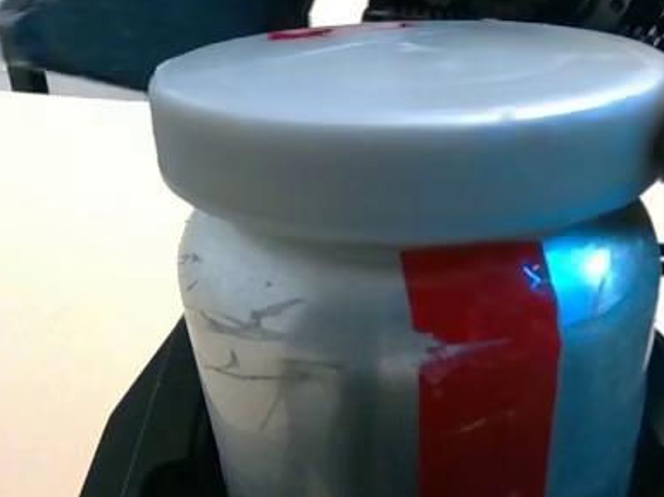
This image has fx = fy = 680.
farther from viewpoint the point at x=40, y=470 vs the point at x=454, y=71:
the point at x=40, y=470
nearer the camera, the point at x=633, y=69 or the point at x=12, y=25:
the point at x=633, y=69
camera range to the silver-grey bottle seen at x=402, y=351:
7.4cm
